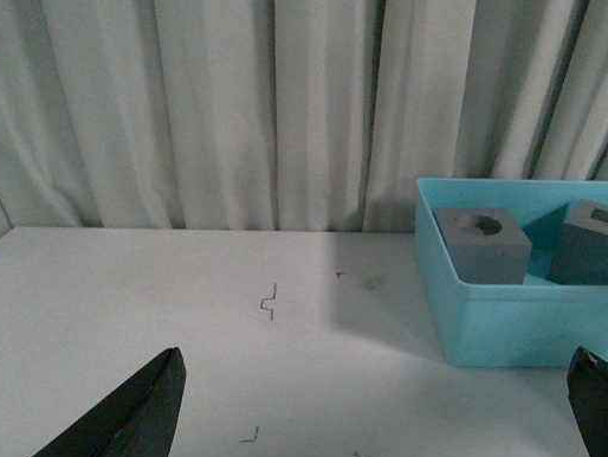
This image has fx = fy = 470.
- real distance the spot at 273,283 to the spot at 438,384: 22.8 cm
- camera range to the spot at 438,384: 42.9 cm
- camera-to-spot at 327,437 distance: 38.0 cm
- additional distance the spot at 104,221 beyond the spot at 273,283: 11.4 cm
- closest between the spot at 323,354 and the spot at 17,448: the spot at 17,448
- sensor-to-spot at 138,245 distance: 64.9 cm
